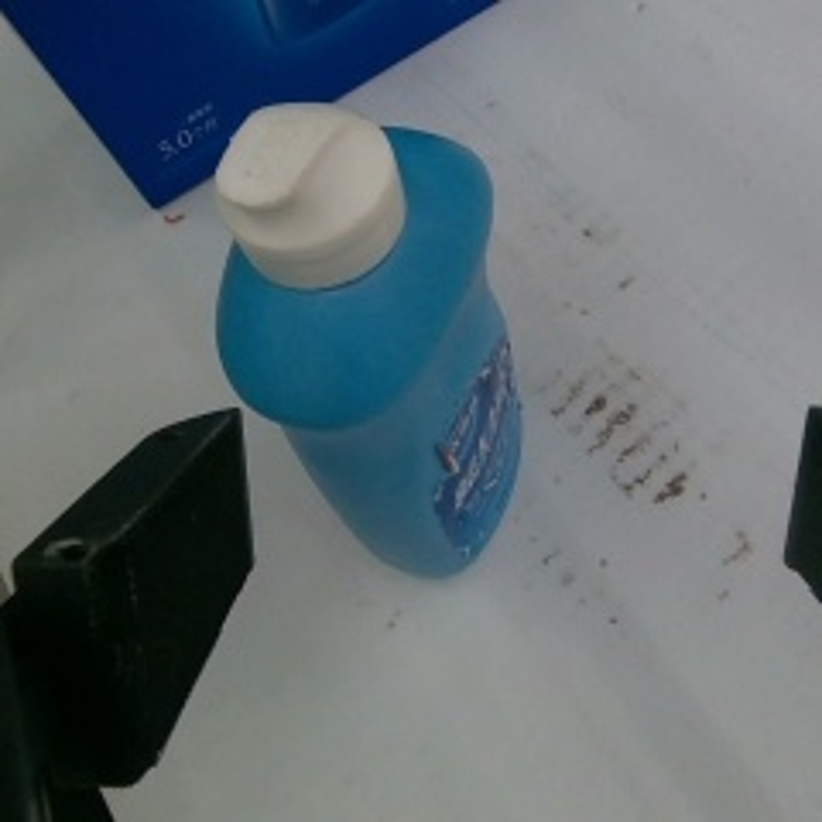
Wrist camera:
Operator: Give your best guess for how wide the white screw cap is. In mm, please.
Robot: Around 32 mm.
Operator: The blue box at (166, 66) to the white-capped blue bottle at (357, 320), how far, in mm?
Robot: Around 249 mm.
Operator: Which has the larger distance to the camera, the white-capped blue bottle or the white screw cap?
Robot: The white-capped blue bottle.
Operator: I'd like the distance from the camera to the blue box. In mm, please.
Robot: Around 322 mm.
